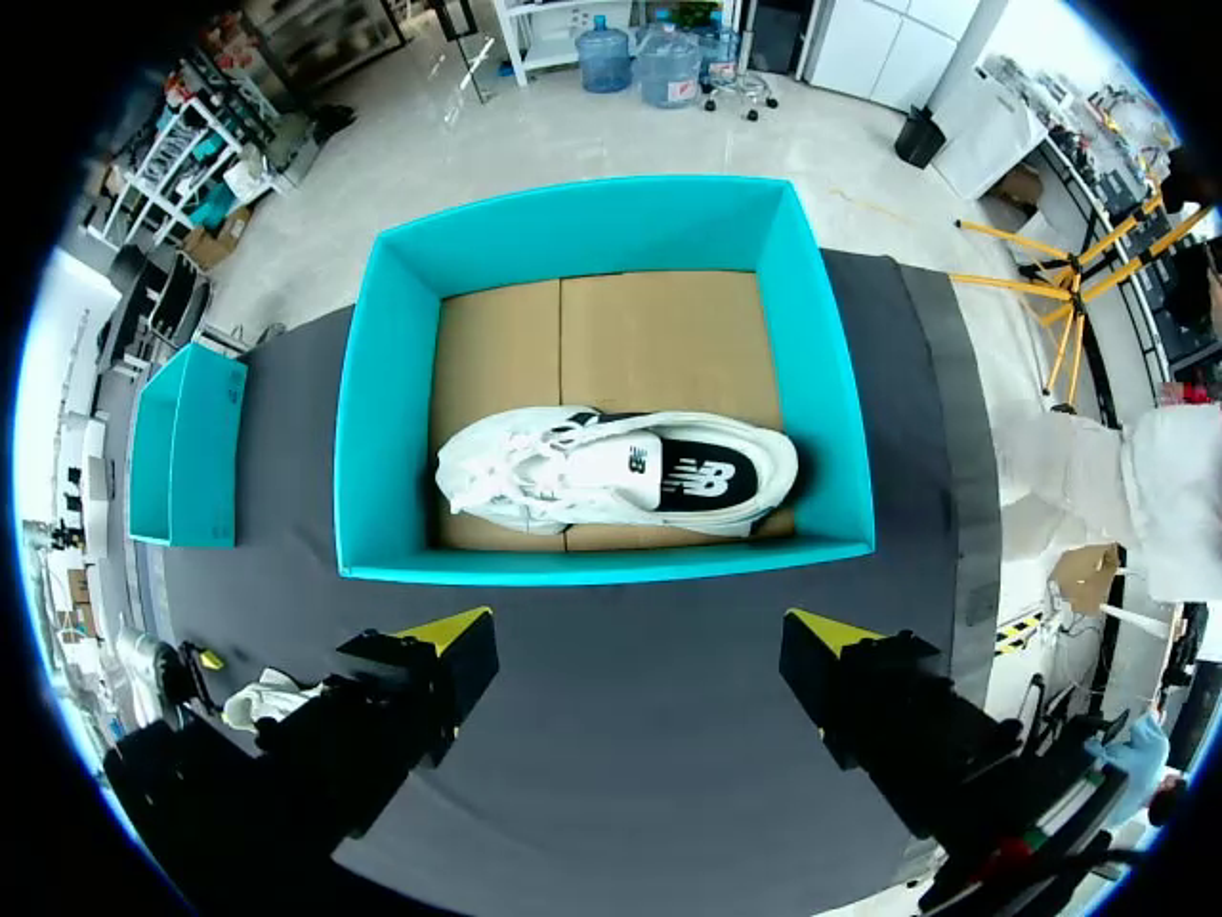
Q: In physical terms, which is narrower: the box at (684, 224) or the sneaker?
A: the sneaker
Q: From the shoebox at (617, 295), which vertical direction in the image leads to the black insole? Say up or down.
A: down
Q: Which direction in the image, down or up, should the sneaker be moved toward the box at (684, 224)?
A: up
